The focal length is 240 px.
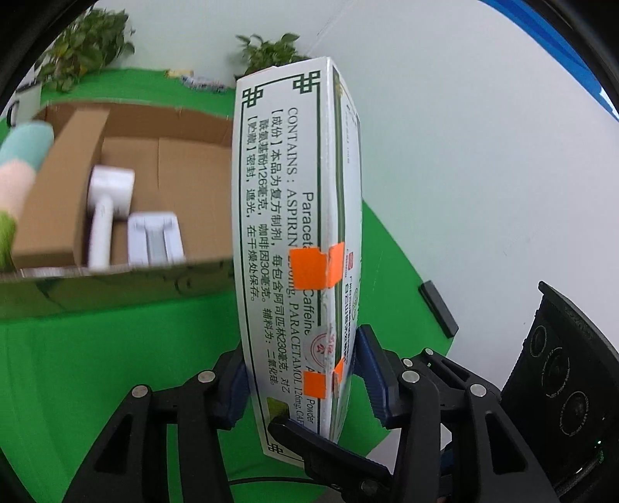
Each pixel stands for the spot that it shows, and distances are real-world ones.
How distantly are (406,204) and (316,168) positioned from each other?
2.509 feet

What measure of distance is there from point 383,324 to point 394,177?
0.571 m

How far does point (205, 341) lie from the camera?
0.201 metres

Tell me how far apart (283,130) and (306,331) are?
6.5cm

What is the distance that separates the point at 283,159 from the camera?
67mm

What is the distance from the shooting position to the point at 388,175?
2.485 feet

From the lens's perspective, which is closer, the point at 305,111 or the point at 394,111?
the point at 305,111

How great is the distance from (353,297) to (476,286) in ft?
2.328

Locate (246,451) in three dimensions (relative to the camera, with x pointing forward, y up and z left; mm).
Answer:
(155, -160, 54)

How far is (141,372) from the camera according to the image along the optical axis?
5.75 inches

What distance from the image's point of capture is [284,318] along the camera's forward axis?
7.7cm

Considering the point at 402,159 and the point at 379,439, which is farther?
the point at 402,159

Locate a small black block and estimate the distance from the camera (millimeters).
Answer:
[439,310], 544 millimeters

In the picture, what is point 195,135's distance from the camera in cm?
36.8

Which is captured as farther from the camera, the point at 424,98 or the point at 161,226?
the point at 424,98

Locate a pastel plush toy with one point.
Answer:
[19,166]

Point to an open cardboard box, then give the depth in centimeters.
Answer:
(163, 163), 30.1 centimeters

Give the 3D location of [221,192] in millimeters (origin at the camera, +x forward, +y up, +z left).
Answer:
(340, 116, 137)

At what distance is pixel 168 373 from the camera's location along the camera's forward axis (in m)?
0.161

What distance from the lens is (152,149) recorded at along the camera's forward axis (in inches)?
12.00
